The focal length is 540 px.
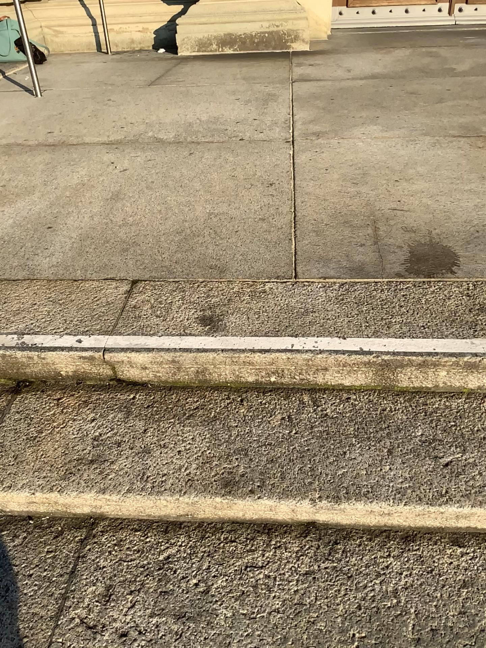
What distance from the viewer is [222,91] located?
3.76 meters

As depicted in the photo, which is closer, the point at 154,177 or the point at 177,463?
the point at 177,463

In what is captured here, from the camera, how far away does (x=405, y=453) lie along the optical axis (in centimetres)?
119

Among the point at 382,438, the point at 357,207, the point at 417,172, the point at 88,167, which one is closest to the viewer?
the point at 382,438

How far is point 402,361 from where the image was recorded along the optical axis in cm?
129

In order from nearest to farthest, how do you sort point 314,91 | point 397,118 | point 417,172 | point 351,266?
point 351,266 → point 417,172 → point 397,118 → point 314,91

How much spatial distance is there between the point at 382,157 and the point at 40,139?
5.81 ft

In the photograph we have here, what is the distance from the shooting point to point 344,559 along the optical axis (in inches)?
44.6

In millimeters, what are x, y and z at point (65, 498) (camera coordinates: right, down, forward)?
(-377, 389, 1150)

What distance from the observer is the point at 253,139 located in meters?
2.70

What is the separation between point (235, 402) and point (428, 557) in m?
0.54

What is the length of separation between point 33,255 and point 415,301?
46.5 inches

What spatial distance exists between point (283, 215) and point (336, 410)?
84 cm

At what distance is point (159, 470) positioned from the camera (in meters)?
1.18

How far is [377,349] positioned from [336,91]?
2.80 meters

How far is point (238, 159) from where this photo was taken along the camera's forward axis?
244 cm

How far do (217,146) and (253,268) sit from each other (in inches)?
48.4

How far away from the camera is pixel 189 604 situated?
1.06m

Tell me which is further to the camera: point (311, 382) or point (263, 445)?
point (311, 382)

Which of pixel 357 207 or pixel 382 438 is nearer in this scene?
pixel 382 438

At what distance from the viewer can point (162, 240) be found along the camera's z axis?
1784mm

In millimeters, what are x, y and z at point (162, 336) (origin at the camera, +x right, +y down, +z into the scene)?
(-198, 49, 1328)

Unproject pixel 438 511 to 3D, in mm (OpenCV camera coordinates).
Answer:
(396, 393, 1086)
